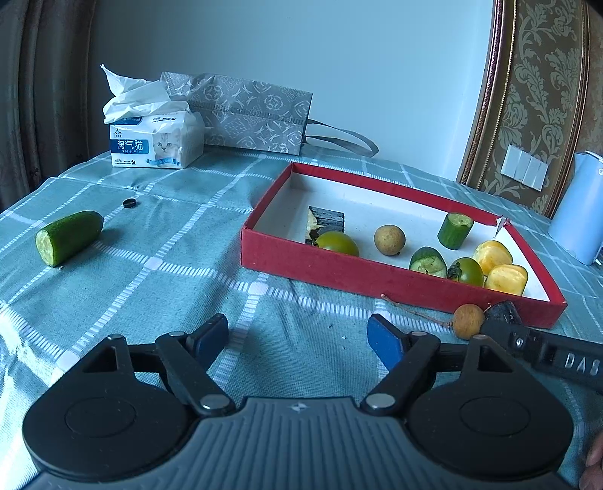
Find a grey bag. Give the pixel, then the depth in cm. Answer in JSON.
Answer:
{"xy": [248, 113], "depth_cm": 44.3}

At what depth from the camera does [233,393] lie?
127mm

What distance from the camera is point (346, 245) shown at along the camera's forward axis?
20.1cm

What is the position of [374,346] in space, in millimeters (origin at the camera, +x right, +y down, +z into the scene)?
(37, 46, 127)

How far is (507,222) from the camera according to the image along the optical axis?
31.6 centimetres

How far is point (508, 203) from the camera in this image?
1.796 feet

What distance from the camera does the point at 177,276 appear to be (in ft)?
0.628

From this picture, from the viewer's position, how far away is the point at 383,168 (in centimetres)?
52.5

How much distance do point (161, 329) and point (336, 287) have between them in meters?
0.123

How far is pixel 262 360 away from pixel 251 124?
413mm

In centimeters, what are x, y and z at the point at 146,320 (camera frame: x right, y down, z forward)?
(-9.5, 4.3, 15.4)

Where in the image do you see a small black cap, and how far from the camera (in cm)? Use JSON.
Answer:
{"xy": [130, 203], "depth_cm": 26.0}

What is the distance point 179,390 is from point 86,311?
0.448 feet

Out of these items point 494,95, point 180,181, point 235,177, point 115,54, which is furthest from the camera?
point 115,54

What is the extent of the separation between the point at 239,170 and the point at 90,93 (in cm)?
85.2

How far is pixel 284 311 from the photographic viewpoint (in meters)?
0.180

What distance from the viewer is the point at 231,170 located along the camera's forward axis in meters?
0.383

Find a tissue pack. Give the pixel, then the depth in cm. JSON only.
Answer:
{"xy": [156, 144], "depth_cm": 33.7}

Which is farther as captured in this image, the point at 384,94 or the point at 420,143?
the point at 420,143

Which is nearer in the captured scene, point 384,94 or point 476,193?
point 476,193
